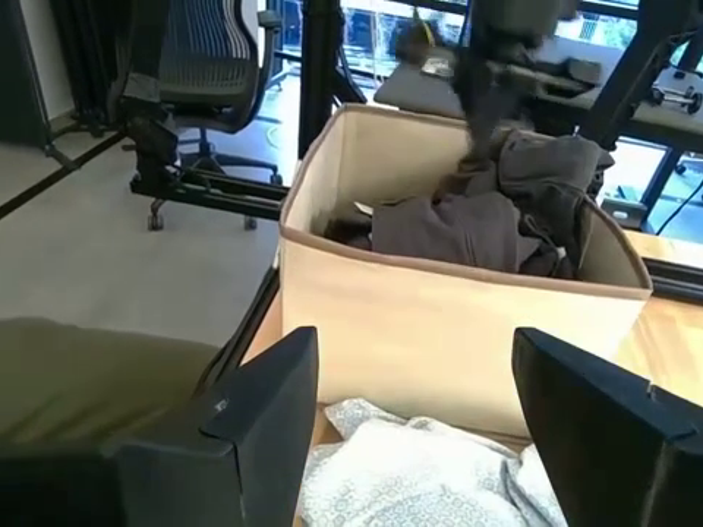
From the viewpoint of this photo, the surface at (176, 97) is 2.00m away.
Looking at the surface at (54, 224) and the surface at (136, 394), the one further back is the surface at (54, 224).
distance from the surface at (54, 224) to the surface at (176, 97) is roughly 0.81m
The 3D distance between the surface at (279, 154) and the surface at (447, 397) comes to 2.47m.
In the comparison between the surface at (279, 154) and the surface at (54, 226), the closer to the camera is the surface at (54, 226).
